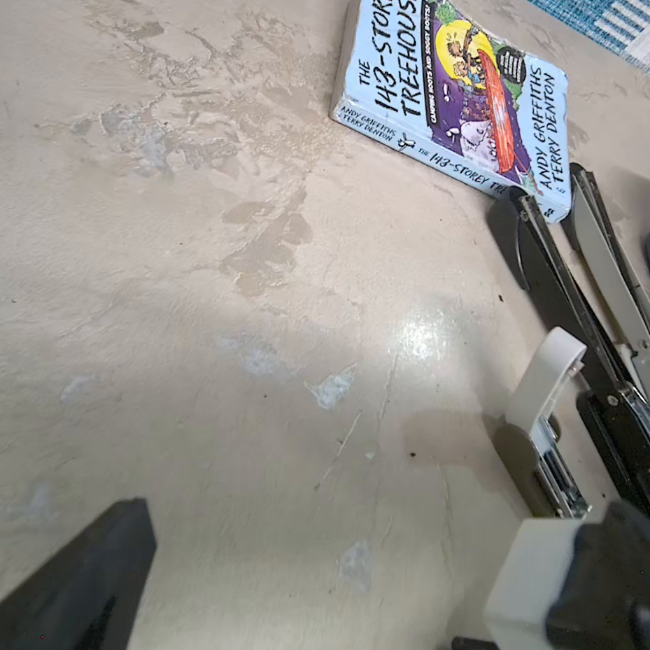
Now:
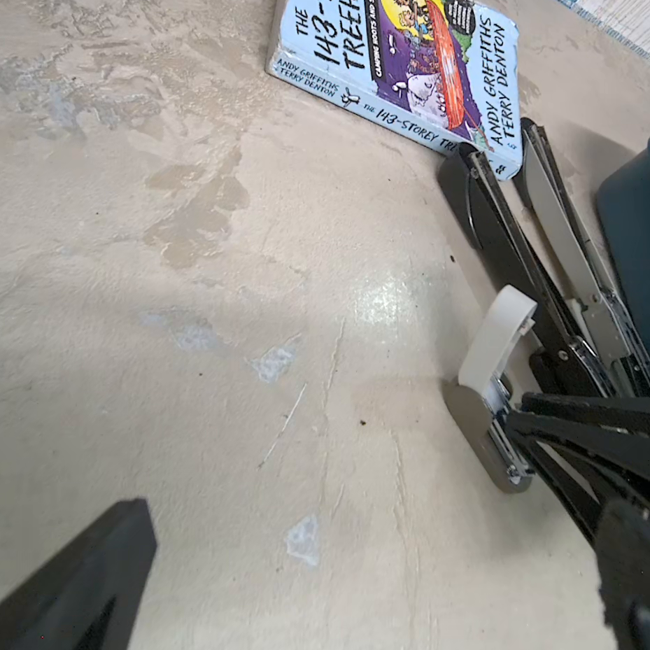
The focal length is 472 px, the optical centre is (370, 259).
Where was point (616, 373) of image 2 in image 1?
out of view
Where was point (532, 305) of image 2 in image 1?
[581, 347]
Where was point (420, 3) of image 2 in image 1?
[474, 54]
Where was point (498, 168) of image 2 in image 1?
[547, 212]
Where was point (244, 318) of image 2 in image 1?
[305, 345]
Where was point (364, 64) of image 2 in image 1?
[420, 111]
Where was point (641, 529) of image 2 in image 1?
on the gripper
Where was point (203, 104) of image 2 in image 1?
[274, 147]
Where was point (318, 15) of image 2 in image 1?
[378, 67]
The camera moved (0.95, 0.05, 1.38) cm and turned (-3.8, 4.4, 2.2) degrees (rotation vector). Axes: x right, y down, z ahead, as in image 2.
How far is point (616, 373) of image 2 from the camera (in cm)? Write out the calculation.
Match in image 1: out of view, so can't triangulate
Depth by eye ≈ 32.7 cm
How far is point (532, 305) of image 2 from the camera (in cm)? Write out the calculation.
Match in image 1: (581, 347)
Lens distortion: small
Corrected for the turn = (581, 347) rotated by (3.8, -4.4, -2.2) degrees = (540, 306)
Parallax in x = 540 − 532 = 8 px, too small to triangulate
Depth by eye ≈ 21.4 cm
